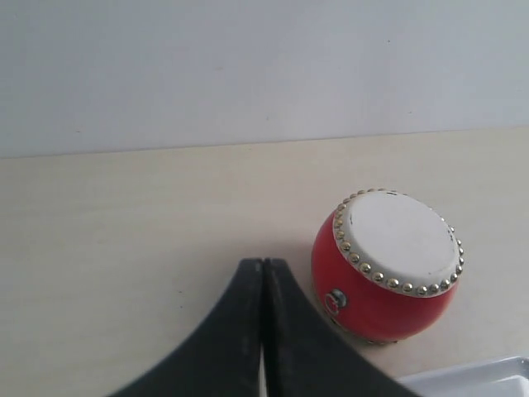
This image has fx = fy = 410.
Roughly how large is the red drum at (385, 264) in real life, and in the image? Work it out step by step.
Physical size ~ 15.0 cm
Edge pixels: (352, 331), (417, 201)
Apparent size = sqrt((417 - 352)**2 + (331 - 201)**2) = 145 px
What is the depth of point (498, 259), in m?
0.542
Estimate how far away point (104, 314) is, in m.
0.401
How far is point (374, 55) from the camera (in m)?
0.609
